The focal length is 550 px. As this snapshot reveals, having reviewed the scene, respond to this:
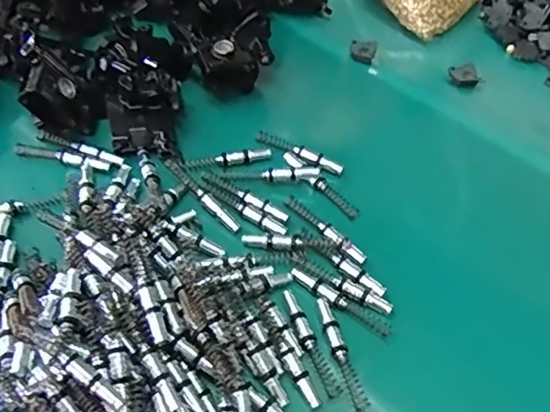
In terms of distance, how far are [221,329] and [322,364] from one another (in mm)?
77

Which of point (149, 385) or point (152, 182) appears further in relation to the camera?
point (152, 182)

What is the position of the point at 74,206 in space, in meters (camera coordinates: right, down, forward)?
(-0.166, 0.001, 0.465)

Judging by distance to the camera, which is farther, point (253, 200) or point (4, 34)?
point (4, 34)

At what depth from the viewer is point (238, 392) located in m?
0.357

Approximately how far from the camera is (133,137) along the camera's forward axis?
1.626 ft

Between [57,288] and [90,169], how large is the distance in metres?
0.139

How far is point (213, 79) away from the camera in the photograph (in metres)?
0.522

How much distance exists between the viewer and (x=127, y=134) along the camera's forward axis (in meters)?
0.492

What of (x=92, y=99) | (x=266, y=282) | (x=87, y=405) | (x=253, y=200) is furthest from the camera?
(x=92, y=99)

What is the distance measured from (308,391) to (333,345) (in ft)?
0.134

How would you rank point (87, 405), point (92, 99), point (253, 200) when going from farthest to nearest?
point (92, 99), point (253, 200), point (87, 405)

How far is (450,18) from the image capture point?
0.629 m

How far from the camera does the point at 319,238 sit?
455 mm

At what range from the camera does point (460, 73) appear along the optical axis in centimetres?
58.3

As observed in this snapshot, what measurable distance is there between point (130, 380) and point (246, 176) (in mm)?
217

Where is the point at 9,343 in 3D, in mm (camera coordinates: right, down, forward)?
(-183, 96, 380)

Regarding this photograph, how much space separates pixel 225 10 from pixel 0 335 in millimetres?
351

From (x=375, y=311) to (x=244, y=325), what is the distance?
0.103 metres

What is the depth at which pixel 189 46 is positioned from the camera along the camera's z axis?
539mm

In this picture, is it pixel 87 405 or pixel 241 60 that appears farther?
pixel 241 60

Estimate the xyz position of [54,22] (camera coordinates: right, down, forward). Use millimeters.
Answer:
(-216, -178, 570)

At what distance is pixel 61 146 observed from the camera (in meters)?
0.500
